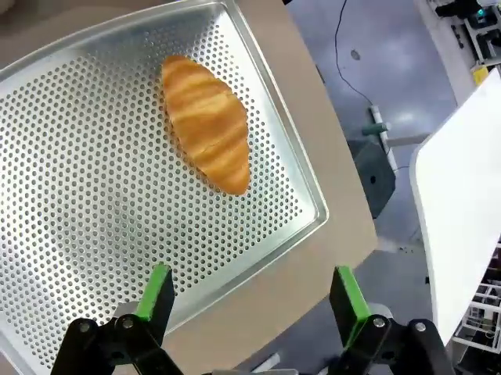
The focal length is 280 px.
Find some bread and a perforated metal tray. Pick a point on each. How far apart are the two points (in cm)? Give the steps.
Bread: pixel (206, 112), depth ≈ 21.9 cm
Perforated metal tray: pixel (103, 199), depth ≈ 22.8 cm
Gap in the image plane ≈ 11.7 cm
Depth gap = 22.8 − 21.9 = 0.9 cm
Total distance = √(gap in the image plane² + depth gap²) = √(11.7² + 0.9²) = 11.7 cm
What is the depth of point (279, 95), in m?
0.291
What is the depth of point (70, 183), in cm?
21.2
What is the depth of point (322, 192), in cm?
34.7
